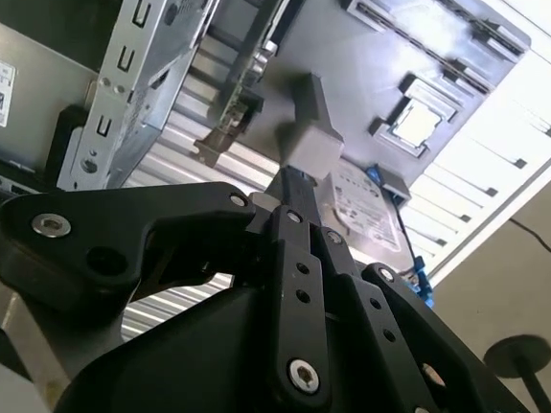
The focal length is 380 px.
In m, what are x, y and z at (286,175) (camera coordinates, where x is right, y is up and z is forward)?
(0.005, 0.012, 0.154)

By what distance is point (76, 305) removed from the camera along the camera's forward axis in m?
0.065

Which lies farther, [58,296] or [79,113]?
[79,113]

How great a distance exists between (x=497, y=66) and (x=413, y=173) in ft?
0.394

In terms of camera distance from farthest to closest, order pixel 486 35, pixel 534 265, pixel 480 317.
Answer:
pixel 480 317 → pixel 534 265 → pixel 486 35

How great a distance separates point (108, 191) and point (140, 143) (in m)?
0.257

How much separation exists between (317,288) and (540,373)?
242.0cm

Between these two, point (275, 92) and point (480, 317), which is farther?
point (480, 317)

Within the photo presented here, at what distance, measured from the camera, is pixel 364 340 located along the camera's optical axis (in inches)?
3.15

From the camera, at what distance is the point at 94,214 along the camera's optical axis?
79mm

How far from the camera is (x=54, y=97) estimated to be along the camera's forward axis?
198 mm

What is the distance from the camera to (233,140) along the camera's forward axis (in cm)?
27.7

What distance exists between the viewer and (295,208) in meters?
0.132

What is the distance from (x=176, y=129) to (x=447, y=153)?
273 mm

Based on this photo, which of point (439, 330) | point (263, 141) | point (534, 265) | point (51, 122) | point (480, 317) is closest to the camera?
point (439, 330)

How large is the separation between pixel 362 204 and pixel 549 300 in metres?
1.752

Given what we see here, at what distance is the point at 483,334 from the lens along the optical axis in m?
1.752

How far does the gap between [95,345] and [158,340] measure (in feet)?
0.039

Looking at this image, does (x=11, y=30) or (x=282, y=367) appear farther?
(x=11, y=30)

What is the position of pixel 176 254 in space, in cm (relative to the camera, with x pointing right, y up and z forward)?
(-2.5, -1.2, 9.8)

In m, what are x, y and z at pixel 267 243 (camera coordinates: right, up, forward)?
(-0.002, -0.010, 0.107)

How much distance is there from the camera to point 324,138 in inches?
8.71

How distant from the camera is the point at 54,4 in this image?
0.228 m
